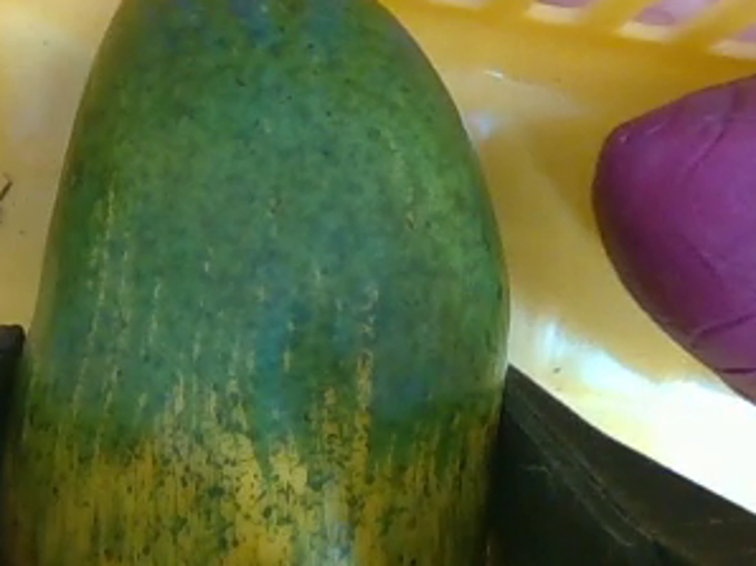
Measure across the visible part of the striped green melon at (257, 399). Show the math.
True size ~ 5.4 cm
Opposite edges: (19, 375), (496, 425)
Size in pixels = sqrt((496 - 19)**2 + (425 - 375)**2) = 480 px
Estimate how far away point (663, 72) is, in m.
0.160
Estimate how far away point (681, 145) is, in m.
0.122
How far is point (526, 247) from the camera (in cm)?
16.3
